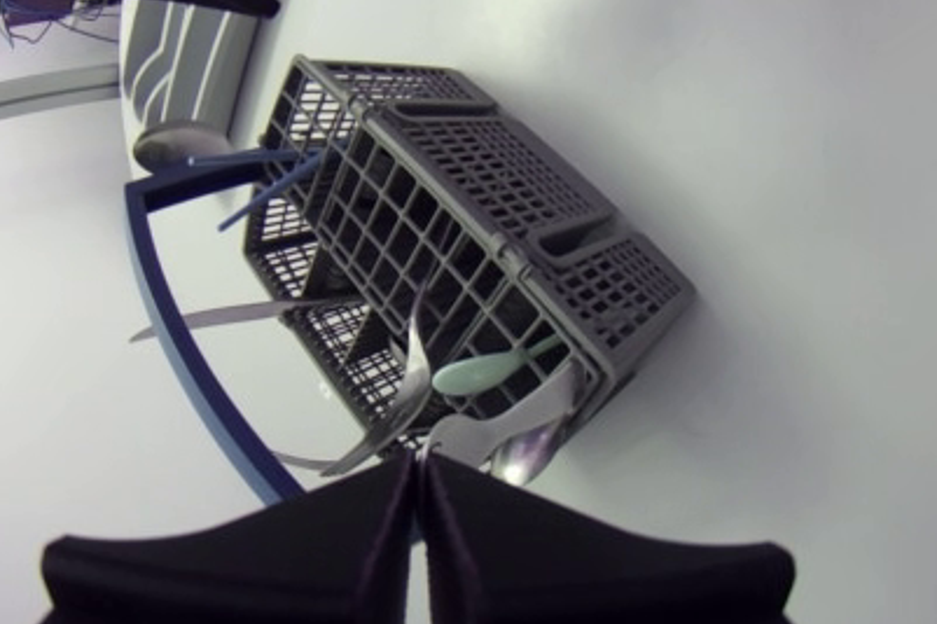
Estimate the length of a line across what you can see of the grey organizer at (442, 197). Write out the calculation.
Real size: about 17.8 cm
Edges: (324, 370), (536, 139)
Size in pixels = sqrt((536 - 324)^2 + (370 - 139)^2) = 314 px
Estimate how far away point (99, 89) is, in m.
0.818
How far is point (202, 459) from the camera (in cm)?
72.6
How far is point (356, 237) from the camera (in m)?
0.254
